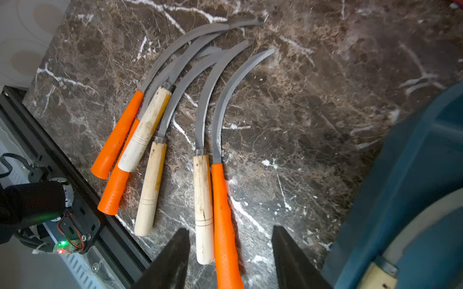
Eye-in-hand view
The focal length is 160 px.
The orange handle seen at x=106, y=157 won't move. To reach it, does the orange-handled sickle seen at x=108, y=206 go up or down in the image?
Up
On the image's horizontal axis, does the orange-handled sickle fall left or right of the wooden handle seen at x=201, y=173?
Left
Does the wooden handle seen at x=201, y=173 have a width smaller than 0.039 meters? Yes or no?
Yes
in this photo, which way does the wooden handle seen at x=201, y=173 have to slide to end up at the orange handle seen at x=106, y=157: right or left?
Left
